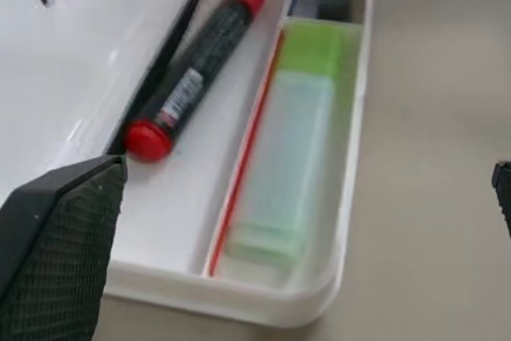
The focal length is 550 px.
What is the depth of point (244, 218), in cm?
18.3
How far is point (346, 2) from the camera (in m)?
0.264
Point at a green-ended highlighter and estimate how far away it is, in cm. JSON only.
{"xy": [270, 230], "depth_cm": 17.9}
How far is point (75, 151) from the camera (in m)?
0.190
